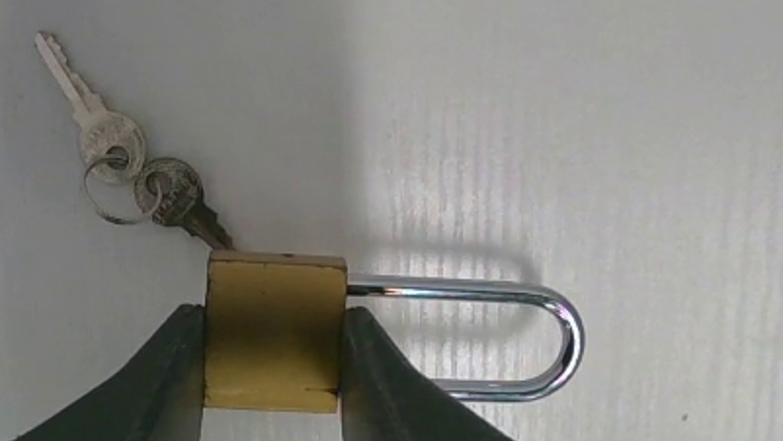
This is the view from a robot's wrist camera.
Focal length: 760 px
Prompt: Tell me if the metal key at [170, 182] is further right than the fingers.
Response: no

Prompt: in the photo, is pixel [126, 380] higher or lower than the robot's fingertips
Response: lower

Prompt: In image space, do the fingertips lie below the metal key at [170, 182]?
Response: yes

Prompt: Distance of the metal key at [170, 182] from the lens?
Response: 6.3 inches

